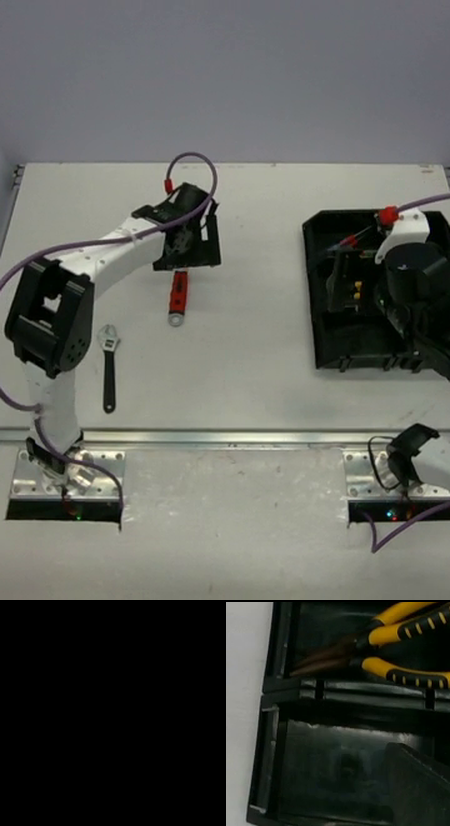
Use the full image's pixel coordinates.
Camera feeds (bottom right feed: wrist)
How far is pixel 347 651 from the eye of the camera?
39.5 cm

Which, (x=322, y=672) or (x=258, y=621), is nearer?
(x=322, y=672)

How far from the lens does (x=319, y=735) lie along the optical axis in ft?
1.39

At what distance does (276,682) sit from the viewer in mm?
382

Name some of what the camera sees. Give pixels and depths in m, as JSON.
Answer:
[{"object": "yellow pliers", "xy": [406, 637], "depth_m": 0.365}]

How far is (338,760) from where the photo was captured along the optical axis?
421mm

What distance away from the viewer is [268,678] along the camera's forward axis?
39.3 centimetres

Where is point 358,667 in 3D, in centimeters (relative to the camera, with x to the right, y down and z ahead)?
(1.8, -4.3, 39.6)

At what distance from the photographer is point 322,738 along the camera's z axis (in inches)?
16.63

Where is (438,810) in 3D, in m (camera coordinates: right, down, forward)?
(0.024, 0.024, 0.112)

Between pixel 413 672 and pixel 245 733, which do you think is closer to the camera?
pixel 413 672

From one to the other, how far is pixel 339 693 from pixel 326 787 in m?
0.11

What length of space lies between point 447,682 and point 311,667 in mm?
120

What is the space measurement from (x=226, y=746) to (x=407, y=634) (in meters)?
0.20

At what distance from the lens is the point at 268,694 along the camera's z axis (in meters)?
0.39

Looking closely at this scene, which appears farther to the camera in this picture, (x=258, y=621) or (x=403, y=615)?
(x=258, y=621)

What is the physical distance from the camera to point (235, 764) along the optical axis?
0.41 m

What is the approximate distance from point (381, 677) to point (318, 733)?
0.09 metres
